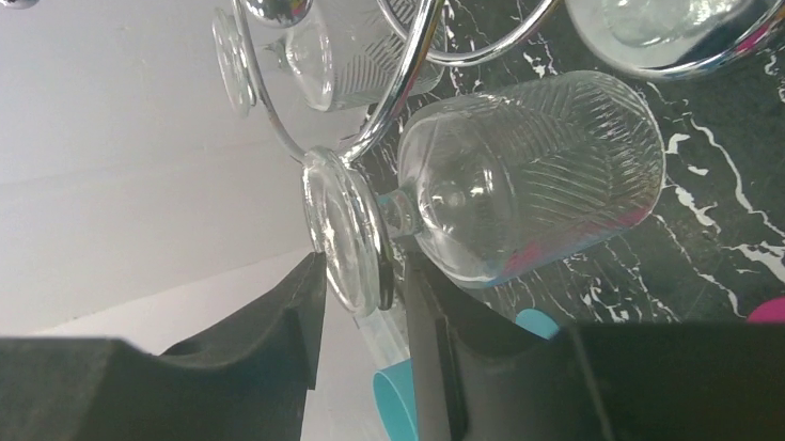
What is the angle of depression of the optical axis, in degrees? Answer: About 24°
